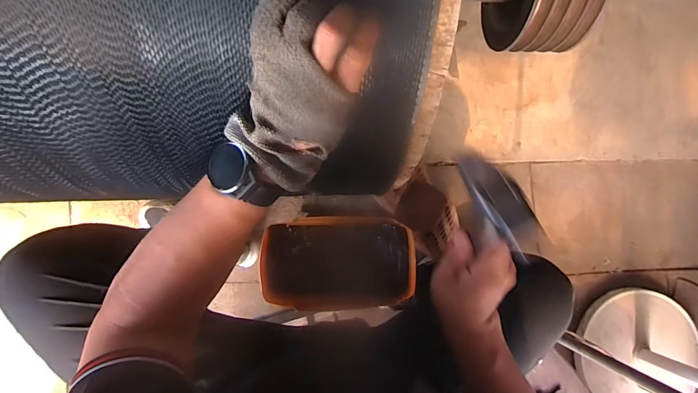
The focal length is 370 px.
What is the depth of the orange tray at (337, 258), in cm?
54.1
